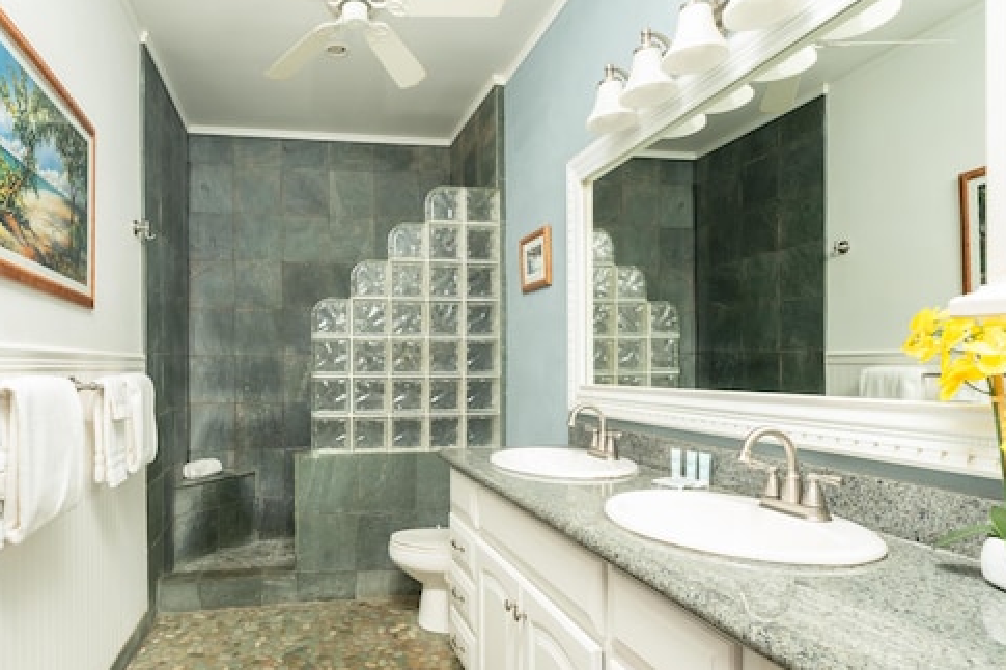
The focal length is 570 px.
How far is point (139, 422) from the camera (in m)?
1.867
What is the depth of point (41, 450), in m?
1.194
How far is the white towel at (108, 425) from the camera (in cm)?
165.4
